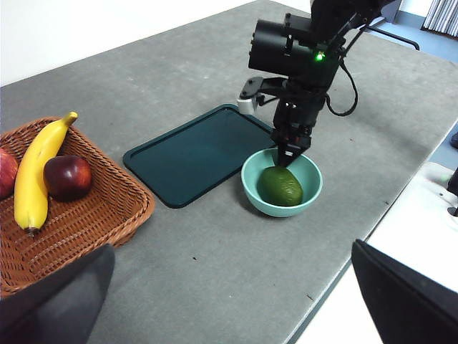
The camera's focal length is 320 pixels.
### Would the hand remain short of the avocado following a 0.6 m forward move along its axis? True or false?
false

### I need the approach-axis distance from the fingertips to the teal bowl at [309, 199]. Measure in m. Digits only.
0.332

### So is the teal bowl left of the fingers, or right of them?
right

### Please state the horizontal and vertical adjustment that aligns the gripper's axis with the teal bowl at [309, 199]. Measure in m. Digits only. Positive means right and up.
+0.111, -0.136

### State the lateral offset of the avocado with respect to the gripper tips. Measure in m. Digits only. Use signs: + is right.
+0.068

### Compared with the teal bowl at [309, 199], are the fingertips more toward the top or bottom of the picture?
bottom

